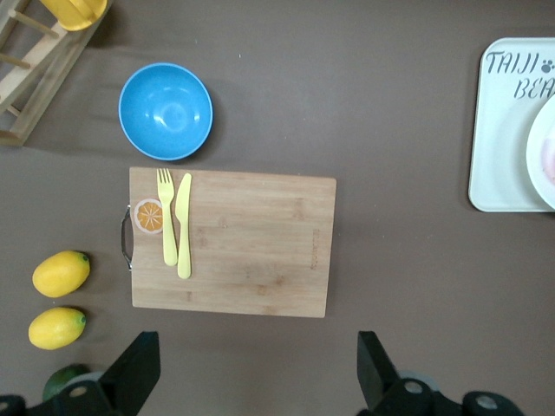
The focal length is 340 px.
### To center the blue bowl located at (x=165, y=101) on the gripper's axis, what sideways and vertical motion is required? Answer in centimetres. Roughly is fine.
Aligning the claw with the blue bowl located at (x=165, y=101) in the gripper frame takes 17 centimetres left and 20 centimetres up.

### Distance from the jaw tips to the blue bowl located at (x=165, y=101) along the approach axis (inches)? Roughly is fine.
About 14 inches.

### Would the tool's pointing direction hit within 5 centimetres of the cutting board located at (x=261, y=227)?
yep

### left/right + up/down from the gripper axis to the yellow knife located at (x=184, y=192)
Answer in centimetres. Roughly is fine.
It's 14 centimetres left and 6 centimetres up in the gripper's frame.

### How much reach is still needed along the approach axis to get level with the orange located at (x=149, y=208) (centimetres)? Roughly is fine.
Approximately 38 centimetres.

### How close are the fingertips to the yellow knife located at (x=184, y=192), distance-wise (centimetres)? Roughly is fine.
It measures 41 centimetres.

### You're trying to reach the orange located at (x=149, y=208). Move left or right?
Going by the photo, left.

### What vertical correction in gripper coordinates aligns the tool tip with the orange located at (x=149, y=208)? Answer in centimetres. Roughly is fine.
The up/down offset of the orange located at (x=149, y=208) from the tool axis, in gripper coordinates, is 3 centimetres up.

